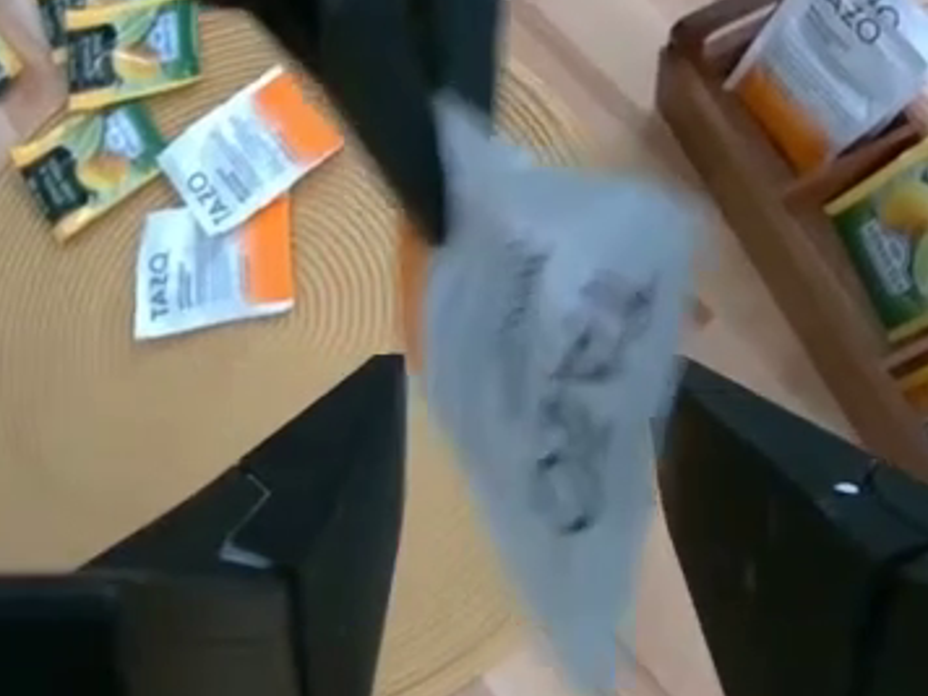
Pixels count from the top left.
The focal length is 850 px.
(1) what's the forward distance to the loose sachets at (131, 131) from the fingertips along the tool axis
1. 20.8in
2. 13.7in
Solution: 2.
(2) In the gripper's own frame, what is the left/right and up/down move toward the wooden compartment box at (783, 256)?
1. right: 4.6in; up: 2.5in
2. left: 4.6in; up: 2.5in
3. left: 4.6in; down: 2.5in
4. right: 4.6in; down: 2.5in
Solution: 4.
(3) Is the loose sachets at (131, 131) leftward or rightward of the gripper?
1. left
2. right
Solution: 1.
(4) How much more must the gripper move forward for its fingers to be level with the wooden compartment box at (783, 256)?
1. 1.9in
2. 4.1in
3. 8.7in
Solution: 3.
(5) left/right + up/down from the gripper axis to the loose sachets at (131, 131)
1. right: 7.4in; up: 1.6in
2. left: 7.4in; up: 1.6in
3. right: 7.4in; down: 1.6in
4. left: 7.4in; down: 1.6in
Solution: 4.
